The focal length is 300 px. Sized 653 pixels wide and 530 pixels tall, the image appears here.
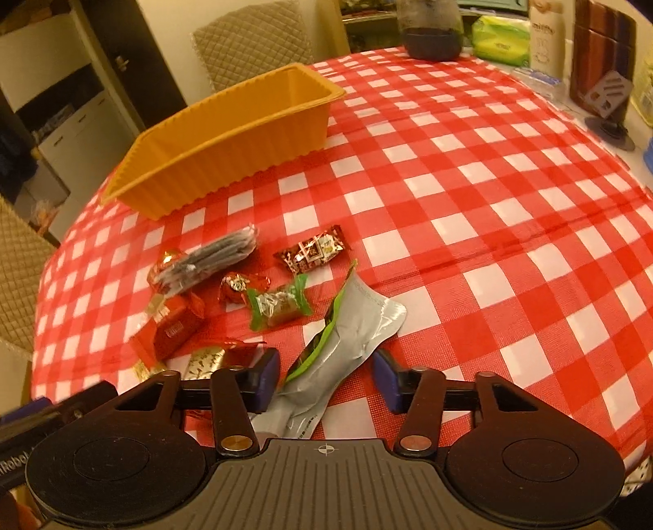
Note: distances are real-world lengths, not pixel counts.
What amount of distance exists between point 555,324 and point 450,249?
0.298 feet

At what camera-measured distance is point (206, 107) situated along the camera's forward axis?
1.224ft

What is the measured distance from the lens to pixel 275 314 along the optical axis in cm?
19.1

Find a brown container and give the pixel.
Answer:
(603,61)

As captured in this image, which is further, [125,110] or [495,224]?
[125,110]

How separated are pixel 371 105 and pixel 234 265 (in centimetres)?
28.2

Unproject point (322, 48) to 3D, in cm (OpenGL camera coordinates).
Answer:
(-1.7, 106.5, -109.3)

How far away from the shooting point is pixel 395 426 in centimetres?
14.7

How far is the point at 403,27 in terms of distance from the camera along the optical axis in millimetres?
418

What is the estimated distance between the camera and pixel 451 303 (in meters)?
0.179

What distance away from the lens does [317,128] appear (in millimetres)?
279

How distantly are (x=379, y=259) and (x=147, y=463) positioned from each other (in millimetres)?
189

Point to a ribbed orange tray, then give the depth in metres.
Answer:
[229,162], 0.281 metres

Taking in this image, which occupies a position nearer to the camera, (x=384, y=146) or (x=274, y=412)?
(x=274, y=412)

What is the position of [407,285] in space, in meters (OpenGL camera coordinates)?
(0.053, -0.002, -0.193)

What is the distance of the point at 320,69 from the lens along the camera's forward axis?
518 mm

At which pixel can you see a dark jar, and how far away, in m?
(432, 32), 0.389 m

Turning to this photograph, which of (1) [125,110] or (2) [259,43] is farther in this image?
(1) [125,110]

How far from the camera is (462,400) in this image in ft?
0.274

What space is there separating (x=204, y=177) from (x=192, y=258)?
12.0 centimetres
